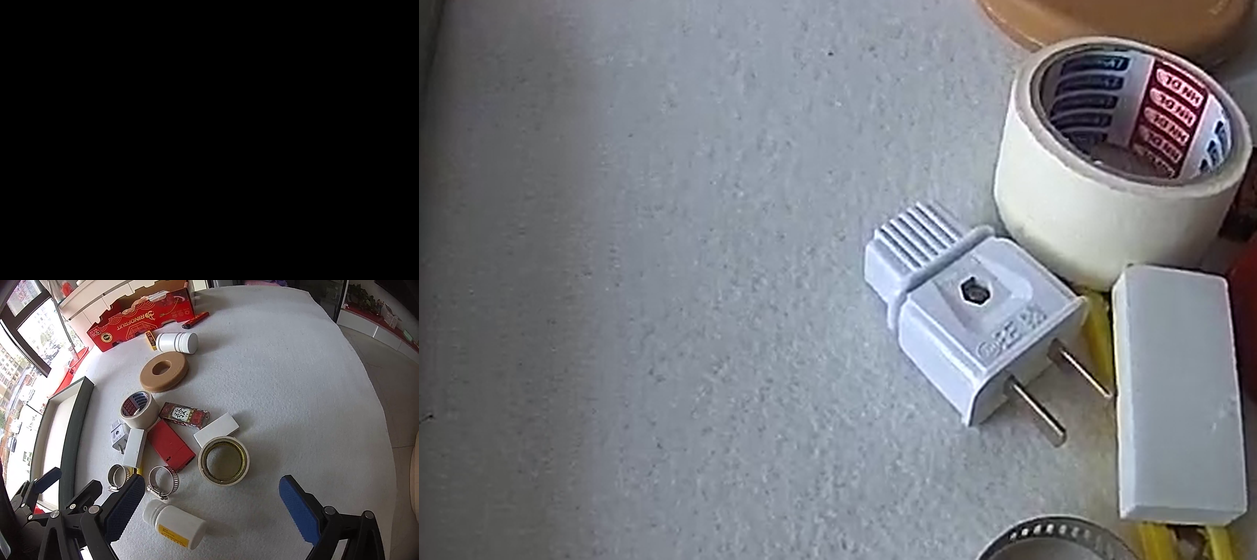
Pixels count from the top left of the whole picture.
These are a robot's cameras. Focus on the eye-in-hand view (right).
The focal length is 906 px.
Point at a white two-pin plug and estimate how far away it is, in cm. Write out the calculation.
Position in the image: (979, 324)
Endpoints: (925, 379), (1040, 264)
Size in the image = √((1040 - 925)² + (379 - 264)²) = 163 px
Physical size ≈ 3.2 cm
Distance = focal length × physical size / size in the image = 906 × 3.2 / 163 = 17.8 cm
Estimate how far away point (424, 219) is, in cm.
20.0
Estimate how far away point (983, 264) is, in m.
0.175
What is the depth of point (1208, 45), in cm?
20.7
